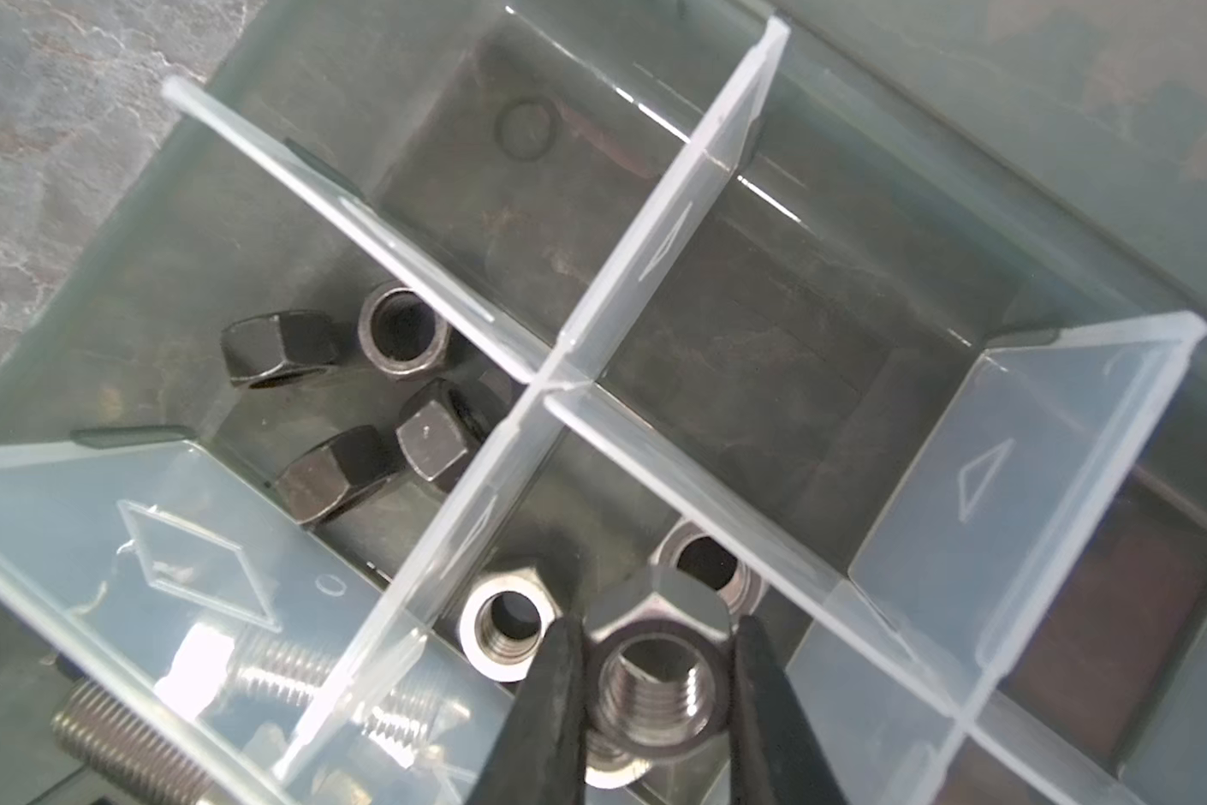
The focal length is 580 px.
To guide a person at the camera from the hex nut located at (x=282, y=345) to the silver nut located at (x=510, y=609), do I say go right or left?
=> right
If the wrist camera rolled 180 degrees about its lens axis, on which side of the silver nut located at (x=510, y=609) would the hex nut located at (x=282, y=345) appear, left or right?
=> right
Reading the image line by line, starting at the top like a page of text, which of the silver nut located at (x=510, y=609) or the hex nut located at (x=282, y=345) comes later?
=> the silver nut
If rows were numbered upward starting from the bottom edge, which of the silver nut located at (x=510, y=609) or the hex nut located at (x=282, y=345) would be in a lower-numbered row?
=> the silver nut
